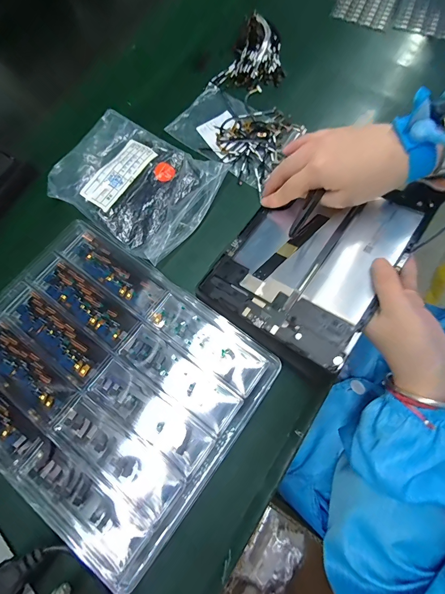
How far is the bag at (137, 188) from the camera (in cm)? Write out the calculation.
Endpoints: (72, 149), (201, 222)
Physical size: about 17.4 cm
Size in pixels = sqrt((201 - 72)^2 + (222 - 149)^2) = 148 px
Focal length: about 300 px
Distance = focal length * physical size / size in pixels = 300 * 17.4 / 148 = 35.3 cm
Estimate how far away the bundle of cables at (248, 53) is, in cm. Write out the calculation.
Endpoints: (260, 15), (218, 87)
Physical size: about 11.4 cm
Size in pixels = sqrt((260 - 218)^2 + (87 - 15)^2) = 83 px
Distance = focal length * physical size / size in pixels = 300 * 11.4 / 83 = 41.2 cm
